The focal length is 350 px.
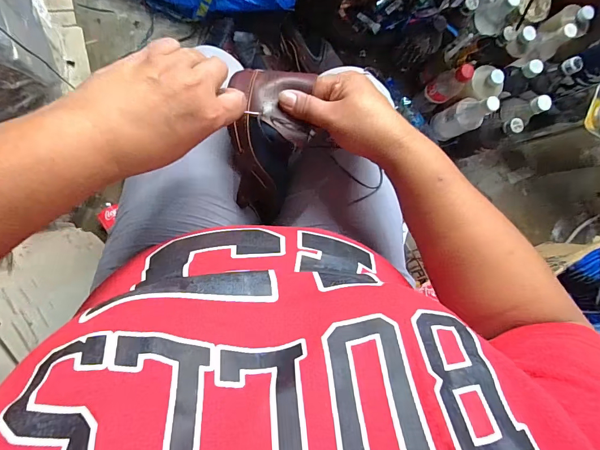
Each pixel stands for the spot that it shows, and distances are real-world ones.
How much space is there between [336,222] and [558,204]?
830mm

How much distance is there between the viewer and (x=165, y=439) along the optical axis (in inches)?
5.61

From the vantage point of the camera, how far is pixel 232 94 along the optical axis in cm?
28.1

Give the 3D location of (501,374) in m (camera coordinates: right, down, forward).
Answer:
(0.102, 0.076, 0.179)

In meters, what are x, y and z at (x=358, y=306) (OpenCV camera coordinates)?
(0.033, 0.046, 0.197)

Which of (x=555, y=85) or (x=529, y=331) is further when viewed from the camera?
(x=555, y=85)

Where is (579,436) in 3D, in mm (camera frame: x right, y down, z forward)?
(122, 93, 155)

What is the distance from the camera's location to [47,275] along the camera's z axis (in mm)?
587

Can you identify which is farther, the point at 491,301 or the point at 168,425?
the point at 491,301

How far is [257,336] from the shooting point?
0.19 metres

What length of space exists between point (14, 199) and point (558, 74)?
0.96 m

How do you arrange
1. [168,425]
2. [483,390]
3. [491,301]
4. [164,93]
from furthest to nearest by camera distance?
[491,301]
[164,93]
[483,390]
[168,425]

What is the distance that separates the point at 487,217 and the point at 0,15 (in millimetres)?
611

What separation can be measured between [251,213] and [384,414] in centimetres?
32.8

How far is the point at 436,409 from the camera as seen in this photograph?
0.15 metres

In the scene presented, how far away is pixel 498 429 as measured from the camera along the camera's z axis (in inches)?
6.14

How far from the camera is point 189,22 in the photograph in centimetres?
78.8

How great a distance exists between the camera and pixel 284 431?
145 mm

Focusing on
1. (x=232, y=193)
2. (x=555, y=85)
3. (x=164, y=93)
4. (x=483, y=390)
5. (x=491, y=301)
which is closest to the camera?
(x=483, y=390)

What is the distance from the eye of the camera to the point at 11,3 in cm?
48.2

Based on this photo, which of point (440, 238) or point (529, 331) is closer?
point (529, 331)

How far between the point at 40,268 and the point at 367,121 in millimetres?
581

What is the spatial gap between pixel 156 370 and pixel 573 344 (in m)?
0.26
